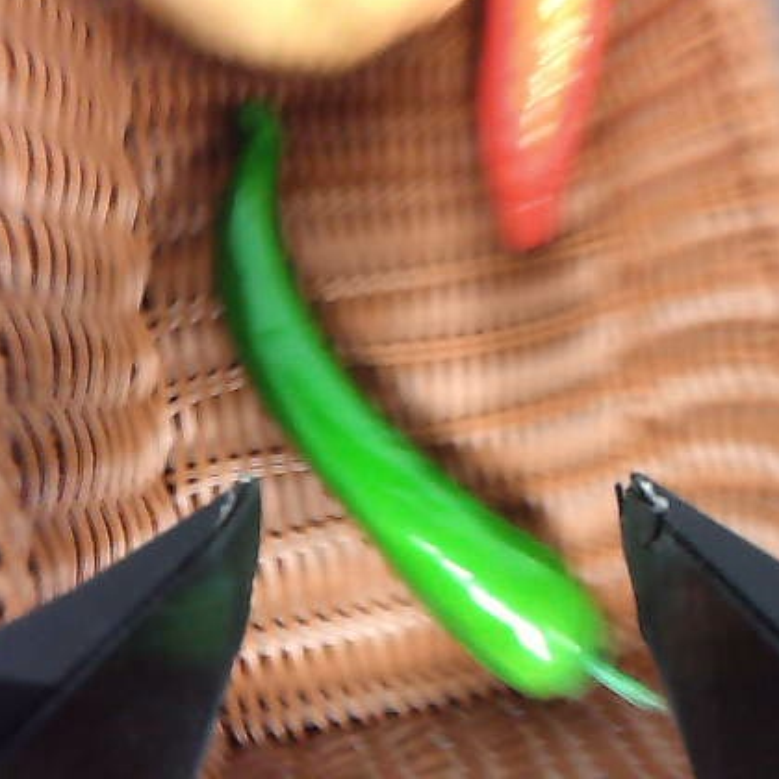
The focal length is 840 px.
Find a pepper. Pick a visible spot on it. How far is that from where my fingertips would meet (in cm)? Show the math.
Where the fingertips would meet: pixel (443, 505), depth ≈ 13.3 cm
Pepper: pixel (377, 466), depth ≈ 19.7 cm
Forward = object depth - fingertip depth = 19.7 - 13.3 = 6.4 cm
Right of the fingertips ≈ -1.6 cm
Down from the fingertips ≈ 0.4 cm
Distance = sqrt(forward^2 + right^2 + down^2) = sqrt(6.4^2 + (-1.6)^2 + 0.4^2) = 6.6 cm
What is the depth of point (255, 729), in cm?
20.8
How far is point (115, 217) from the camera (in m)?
0.208
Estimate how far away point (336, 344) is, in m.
0.228
